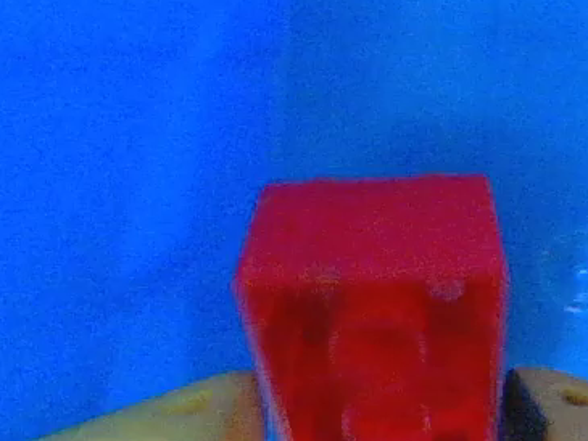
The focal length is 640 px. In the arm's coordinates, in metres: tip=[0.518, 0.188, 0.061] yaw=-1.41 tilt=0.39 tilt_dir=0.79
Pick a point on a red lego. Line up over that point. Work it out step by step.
Red lego: pixel (377, 342)
Going straight down, the gripper lands at: (382, 404)
Offset right in the picture ≈ 0.004 m
Offset up in the picture ≈ 0.017 m
Picture right, in the arm's axes = (cos(yaw), sin(yaw)) = (cos(-1.41), sin(-1.41)) = (0.160, -0.987)
Picture up, in the arm's axes = (-sin(yaw), cos(yaw)) = (0.987, 0.160)
Move = offset right × picture right + offset up × picture up = 0.004 × (0.160, -0.987) + 0.017 × (0.987, 0.160) = (0.017, -0.001) m
Target = tip + move = (0.518, 0.188) + (0.017, -0.001) = (0.535, 0.187) m
Length of the move = √(0.017² + (-0.001)²) = 0.017 m
Lined up before moving (within 0.02 m)? 0.017 < 0.02, so yes
